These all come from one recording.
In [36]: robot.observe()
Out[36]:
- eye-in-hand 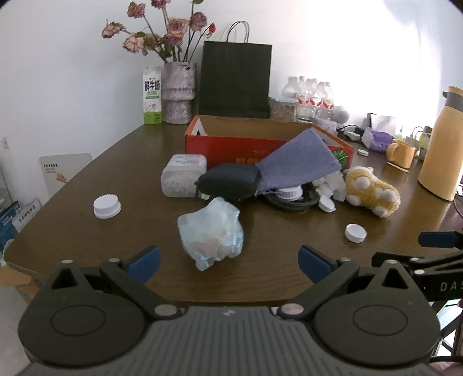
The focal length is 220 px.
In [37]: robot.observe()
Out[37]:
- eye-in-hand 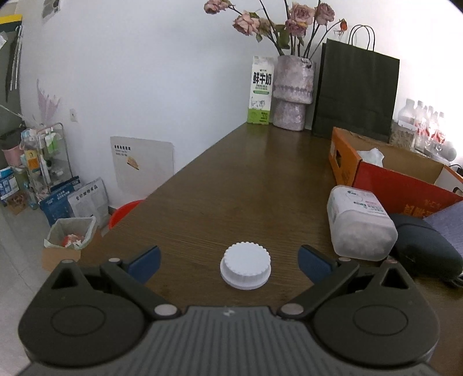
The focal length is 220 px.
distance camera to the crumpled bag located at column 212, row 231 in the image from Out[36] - 18.1 cm
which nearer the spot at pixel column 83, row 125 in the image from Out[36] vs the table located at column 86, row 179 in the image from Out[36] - the table located at column 86, row 179 in the image from Out[36]
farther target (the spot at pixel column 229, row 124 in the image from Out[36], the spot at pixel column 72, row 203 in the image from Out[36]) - the spot at pixel column 229, row 124 in the image from Out[36]
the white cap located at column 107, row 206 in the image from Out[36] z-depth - 26.1 cm
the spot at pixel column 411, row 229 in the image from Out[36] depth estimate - 27.1 cm
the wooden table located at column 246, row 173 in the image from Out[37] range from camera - 34.4 cm
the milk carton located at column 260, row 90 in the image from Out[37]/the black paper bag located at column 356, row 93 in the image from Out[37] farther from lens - the milk carton
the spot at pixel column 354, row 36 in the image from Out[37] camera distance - 51.7 cm
